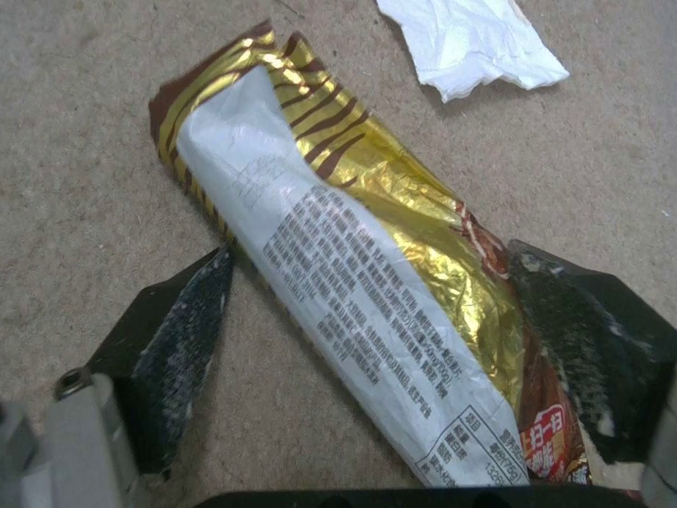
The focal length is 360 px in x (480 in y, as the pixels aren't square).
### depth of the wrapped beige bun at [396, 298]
wrapped beige bun not found

### Find a gold snack wrapper. Give the pixel, then the depth in mm.
[341, 280], 110 millimetres

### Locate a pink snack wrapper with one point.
not in view

